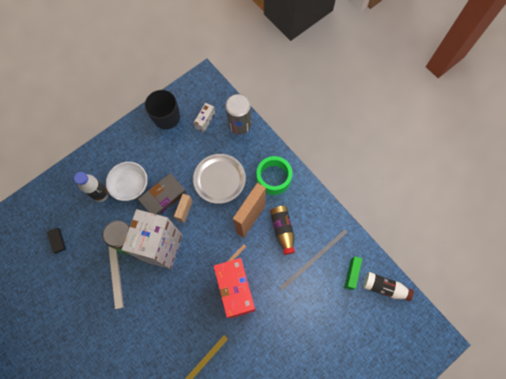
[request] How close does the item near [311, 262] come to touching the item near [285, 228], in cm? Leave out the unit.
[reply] 4.2
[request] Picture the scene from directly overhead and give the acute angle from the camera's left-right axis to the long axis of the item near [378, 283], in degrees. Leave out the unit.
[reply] 20
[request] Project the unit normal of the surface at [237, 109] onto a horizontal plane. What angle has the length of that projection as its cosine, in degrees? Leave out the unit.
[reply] 90
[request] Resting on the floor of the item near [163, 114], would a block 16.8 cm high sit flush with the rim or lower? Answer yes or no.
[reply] No.
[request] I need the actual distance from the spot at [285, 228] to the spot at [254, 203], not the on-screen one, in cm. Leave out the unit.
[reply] 15.1
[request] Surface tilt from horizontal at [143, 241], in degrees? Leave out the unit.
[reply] 0
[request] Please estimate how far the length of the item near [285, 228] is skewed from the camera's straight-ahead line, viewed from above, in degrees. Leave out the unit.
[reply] 10
